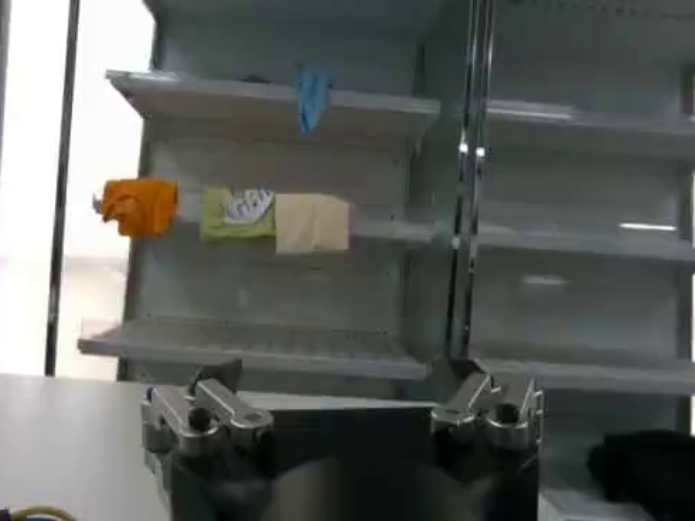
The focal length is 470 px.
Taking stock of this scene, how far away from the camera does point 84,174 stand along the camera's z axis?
1722mm

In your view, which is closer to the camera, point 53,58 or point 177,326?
point 177,326

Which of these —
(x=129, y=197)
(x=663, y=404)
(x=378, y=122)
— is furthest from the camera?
(x=663, y=404)

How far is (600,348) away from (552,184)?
57.3 cm

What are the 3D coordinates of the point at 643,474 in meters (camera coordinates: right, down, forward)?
(0.763, 0.554, 1.225)

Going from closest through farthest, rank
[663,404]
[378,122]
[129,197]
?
[129,197] → [378,122] → [663,404]

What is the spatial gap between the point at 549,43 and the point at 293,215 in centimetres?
93.9

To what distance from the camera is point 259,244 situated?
3.934ft

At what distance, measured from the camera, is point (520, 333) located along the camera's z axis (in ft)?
5.263

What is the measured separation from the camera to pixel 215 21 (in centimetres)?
157.6

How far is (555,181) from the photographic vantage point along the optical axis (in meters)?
1.624

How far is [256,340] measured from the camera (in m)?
1.330

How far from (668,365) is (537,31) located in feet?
3.643

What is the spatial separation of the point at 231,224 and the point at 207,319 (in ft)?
1.651

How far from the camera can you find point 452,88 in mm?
1213

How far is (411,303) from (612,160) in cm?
85.1

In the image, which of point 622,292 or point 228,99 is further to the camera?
point 622,292

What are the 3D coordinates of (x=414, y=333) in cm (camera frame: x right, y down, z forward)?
(20.2, 22.4, 144.8)

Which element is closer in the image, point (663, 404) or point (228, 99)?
point (228, 99)

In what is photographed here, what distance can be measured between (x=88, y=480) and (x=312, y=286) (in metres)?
1.196

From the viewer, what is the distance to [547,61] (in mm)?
1439

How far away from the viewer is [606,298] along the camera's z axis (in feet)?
5.326

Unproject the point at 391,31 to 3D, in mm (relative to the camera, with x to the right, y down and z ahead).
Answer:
(143, -756, 1570)
